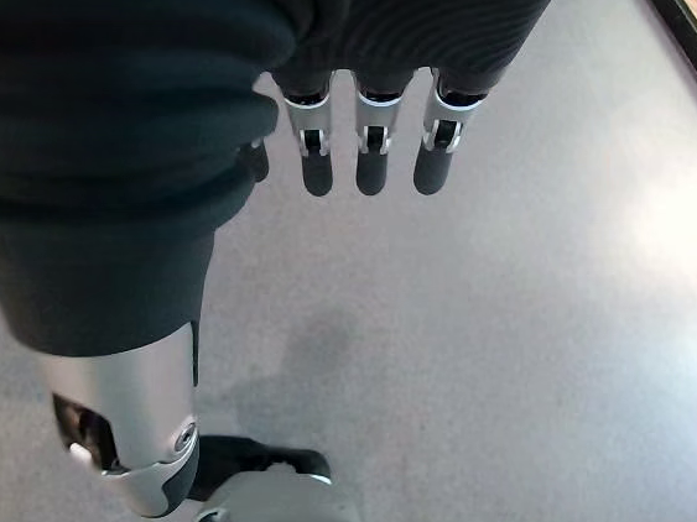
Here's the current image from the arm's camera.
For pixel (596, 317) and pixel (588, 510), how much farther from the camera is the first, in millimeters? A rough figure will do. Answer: Pixel (596, 317) is 106 millimetres farther back.
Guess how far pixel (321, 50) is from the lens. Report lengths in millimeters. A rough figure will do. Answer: The camera is 88 millimetres from pixel (321, 50).
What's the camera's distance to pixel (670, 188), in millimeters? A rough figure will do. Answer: Around 793 millimetres.
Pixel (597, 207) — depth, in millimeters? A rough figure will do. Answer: That's 744 millimetres.
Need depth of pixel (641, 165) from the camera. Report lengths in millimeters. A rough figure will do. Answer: Its depth is about 801 millimetres.
